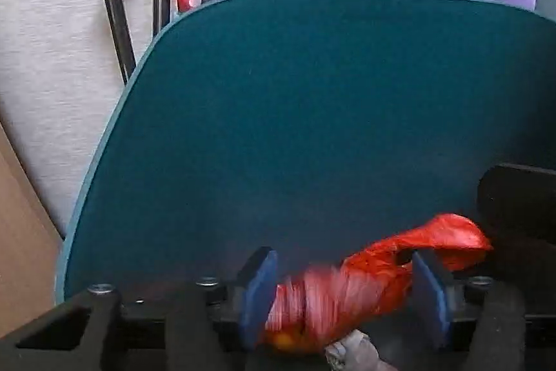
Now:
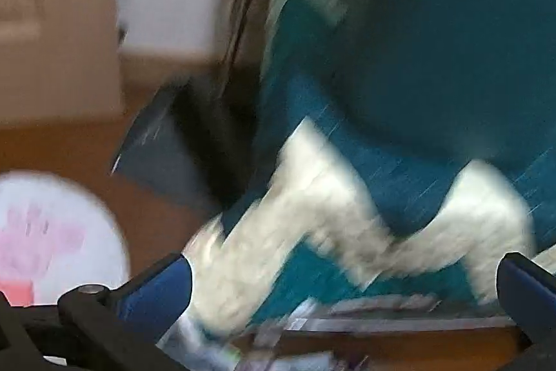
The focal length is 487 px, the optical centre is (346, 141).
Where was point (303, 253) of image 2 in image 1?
out of view
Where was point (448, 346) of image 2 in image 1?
out of view
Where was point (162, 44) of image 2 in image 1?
hidden
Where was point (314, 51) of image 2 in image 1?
out of view
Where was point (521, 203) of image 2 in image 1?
out of view
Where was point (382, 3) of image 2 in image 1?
out of view
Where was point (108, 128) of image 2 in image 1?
hidden
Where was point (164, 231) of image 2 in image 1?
out of view
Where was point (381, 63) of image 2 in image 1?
out of view
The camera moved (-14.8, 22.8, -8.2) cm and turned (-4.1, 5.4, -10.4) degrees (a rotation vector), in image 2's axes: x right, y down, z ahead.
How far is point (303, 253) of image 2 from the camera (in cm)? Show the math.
Match in image 1: out of view, so can't triangulate
Depth ≈ 37.8 cm
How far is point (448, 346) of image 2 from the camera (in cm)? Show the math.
Match in image 1: out of view, so can't triangulate
Depth ≈ 68.7 cm
